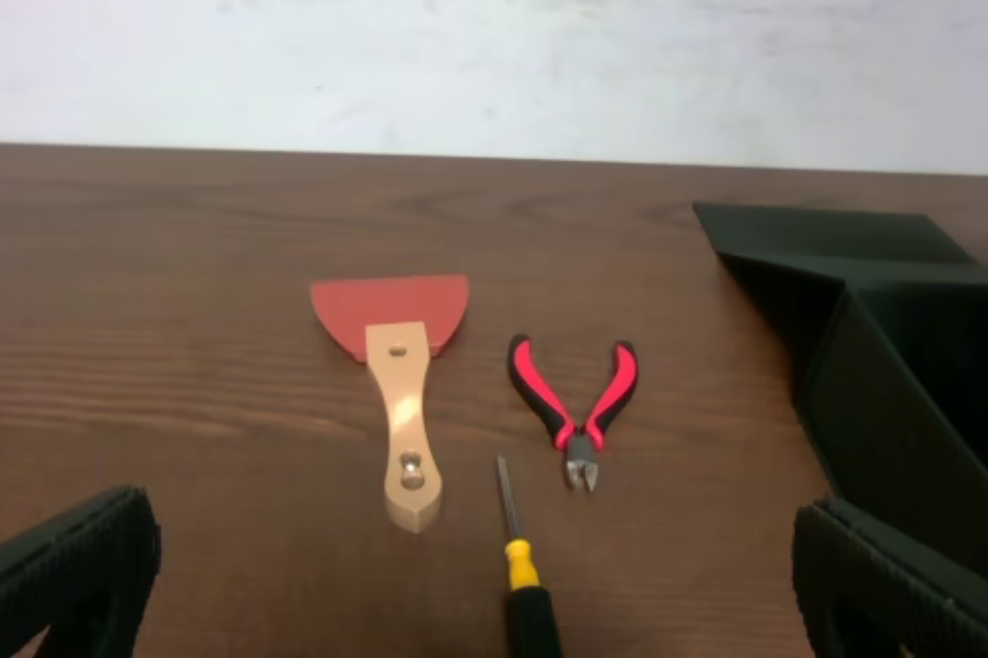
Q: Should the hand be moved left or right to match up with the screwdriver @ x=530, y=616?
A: I'm going with right.
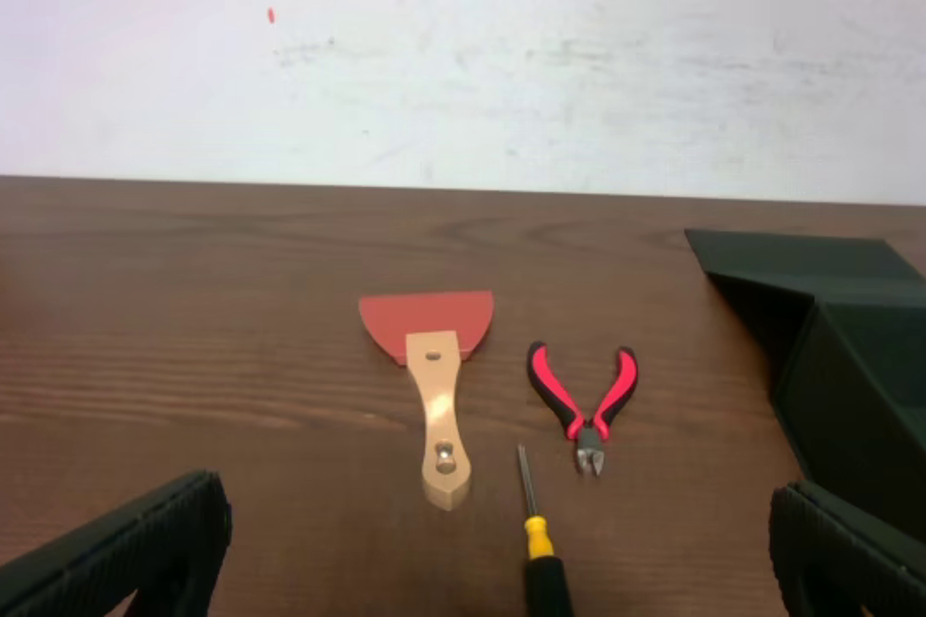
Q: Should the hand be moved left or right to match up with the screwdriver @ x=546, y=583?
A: I'm going with right.
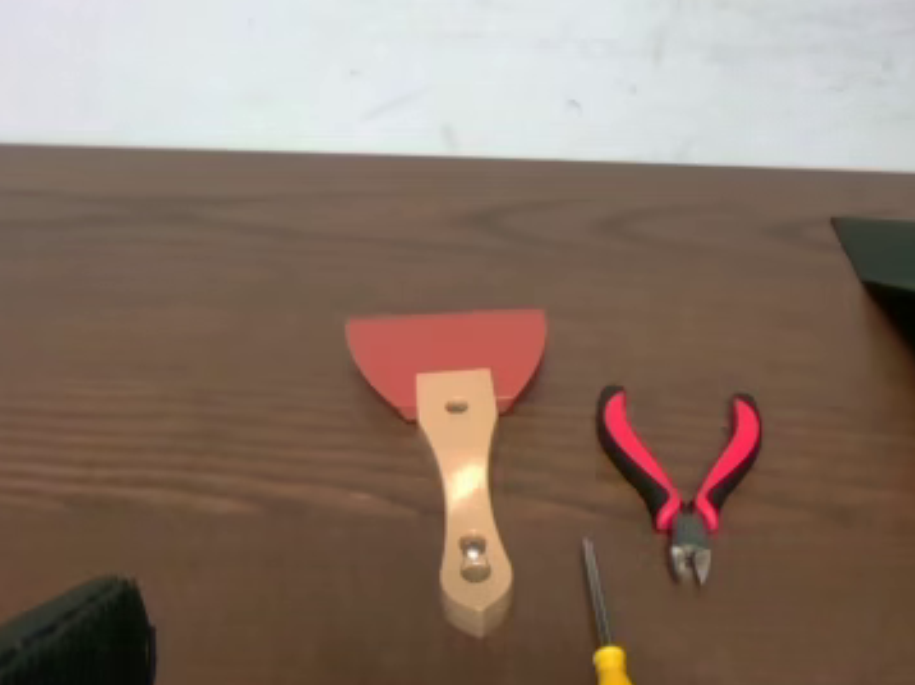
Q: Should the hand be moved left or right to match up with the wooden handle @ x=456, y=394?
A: I'm going with left.
